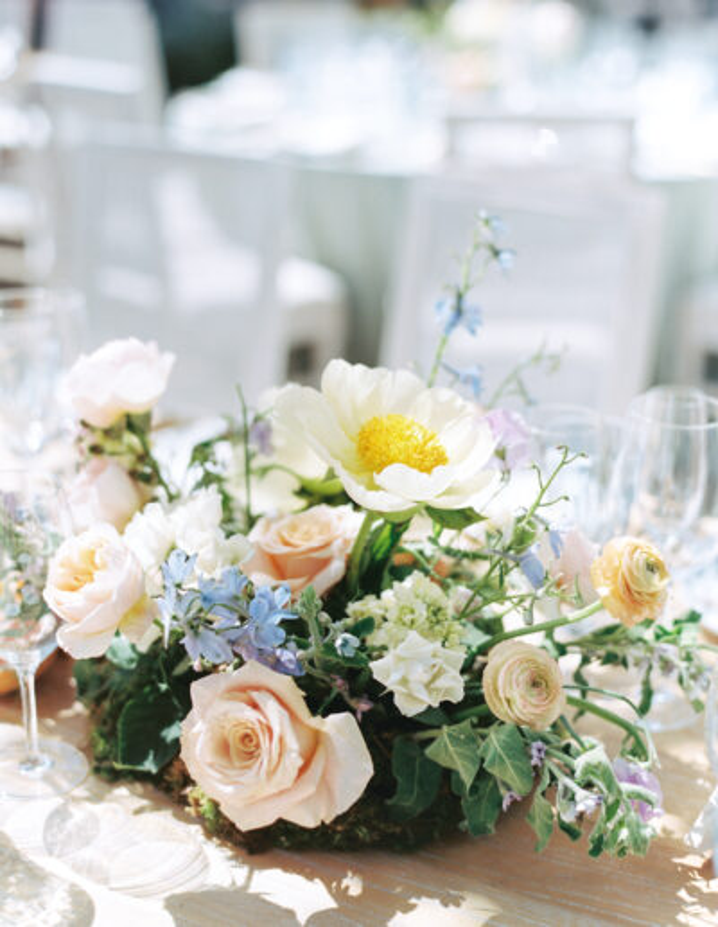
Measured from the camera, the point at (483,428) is 36.5 inches away.
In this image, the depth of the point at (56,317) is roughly 53.8 inches.
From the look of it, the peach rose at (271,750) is 34.3 inches from the camera.
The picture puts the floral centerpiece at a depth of 36.2 inches.
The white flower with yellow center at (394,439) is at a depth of 36.2 inches.
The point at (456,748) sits 35.4 inches from the camera.
